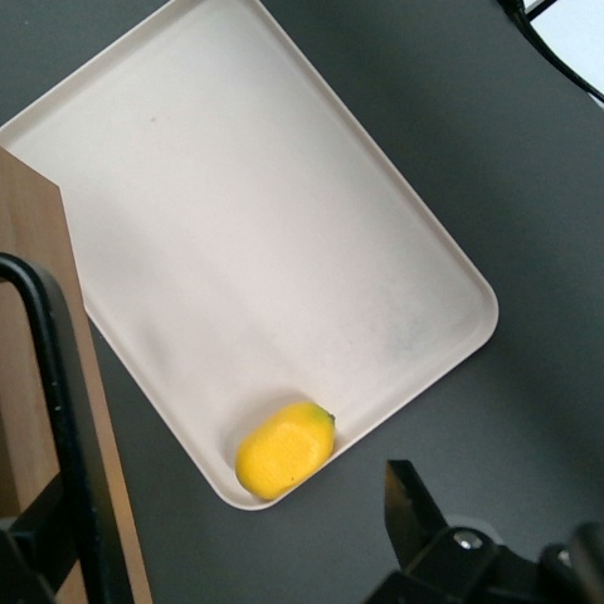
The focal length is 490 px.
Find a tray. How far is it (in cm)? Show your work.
Location: (266, 267)
Endpoints: (101, 54), (378, 423)
Apparent size = √((378 − 101)² + (423 − 54)²) = 461 px
Real size ≈ 38.5 cm
Depth = focal length × real size / apparent size = 490 × 38.5 / 461 = 40.9 cm
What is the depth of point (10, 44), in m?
0.419
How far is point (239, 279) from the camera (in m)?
0.399
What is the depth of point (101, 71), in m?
0.412
